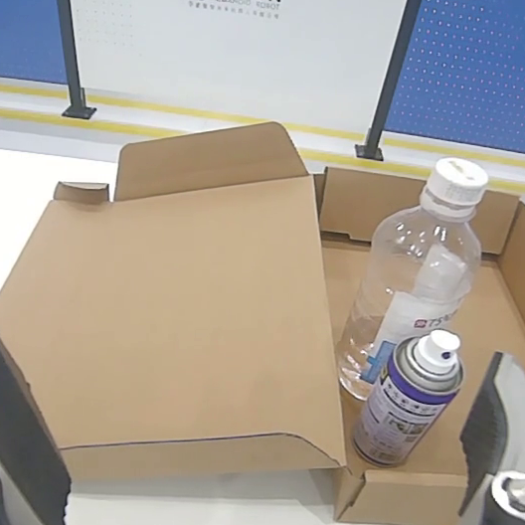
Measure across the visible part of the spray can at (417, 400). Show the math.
True size ~ 3.9 cm
Edges: (379, 380), (440, 413)
Size in pixels = sqrt((440 - 379)**2 + (413 - 380)**2) = 69 px
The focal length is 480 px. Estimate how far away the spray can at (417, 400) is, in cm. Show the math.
Distance from the camera = focal length * true size / size in pixels = 480 * 3.9 / 69 = 27.1 cm
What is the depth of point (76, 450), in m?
0.240
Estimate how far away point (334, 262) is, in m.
0.474
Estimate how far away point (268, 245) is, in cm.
39.8
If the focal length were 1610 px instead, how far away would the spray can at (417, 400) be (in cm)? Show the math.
Distance from the camera = focal length * true size / size in pixels = 1610 * 3.9 / 69 = 91.0 cm
